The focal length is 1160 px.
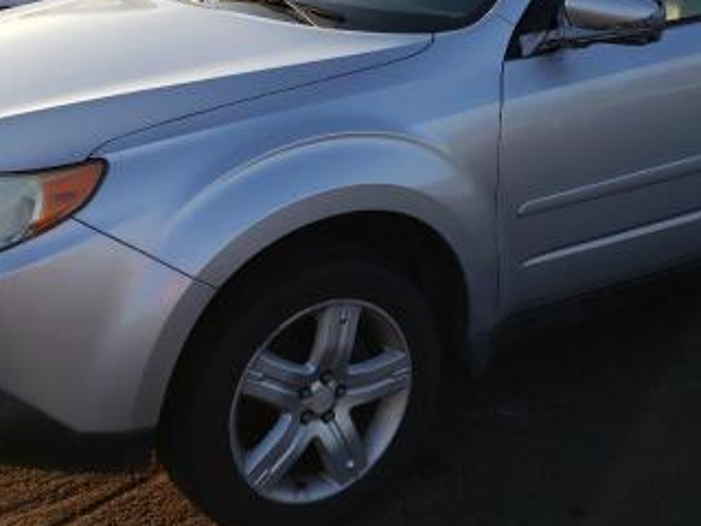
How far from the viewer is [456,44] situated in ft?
9.96

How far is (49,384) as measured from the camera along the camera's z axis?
8.26 ft

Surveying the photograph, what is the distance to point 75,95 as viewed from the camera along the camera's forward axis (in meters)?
2.77

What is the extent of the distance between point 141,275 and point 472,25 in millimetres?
1185

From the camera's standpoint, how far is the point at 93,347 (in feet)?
8.22

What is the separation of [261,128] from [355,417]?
884 mm

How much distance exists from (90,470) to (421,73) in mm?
1255

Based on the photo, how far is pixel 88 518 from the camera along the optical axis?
3.15 m

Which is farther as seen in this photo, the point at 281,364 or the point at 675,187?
the point at 675,187

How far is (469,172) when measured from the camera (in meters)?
3.01

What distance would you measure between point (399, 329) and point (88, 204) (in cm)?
91

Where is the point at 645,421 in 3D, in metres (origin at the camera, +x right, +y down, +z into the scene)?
(0.93, 0.50, 3.67)

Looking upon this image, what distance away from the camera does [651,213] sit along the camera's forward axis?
138 inches

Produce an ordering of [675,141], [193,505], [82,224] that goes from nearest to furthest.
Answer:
[82,224], [193,505], [675,141]

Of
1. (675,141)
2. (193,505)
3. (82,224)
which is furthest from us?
(675,141)

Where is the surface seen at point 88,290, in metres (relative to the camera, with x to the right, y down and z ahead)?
(-0.55, 0.06, 2.47)

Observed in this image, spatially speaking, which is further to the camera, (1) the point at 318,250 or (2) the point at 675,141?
(2) the point at 675,141

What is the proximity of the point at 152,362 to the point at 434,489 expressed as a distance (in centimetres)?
108

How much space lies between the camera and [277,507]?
294cm

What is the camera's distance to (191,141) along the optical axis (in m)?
2.61

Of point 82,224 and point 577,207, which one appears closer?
point 82,224

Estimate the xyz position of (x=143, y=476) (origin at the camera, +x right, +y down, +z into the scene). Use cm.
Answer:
(-59, 60, 336)

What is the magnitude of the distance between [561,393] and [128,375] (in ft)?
5.87
